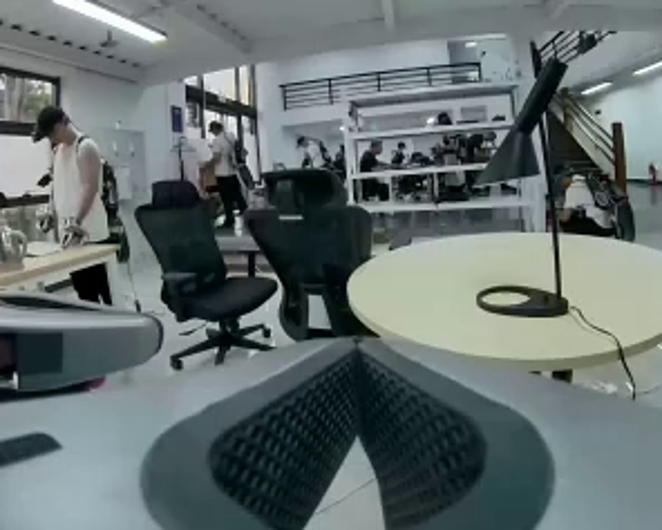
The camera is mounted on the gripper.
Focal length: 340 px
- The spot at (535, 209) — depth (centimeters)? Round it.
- 335 centimeters
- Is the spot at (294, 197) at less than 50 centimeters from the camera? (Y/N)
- N
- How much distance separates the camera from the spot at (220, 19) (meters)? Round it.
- 3.08 meters
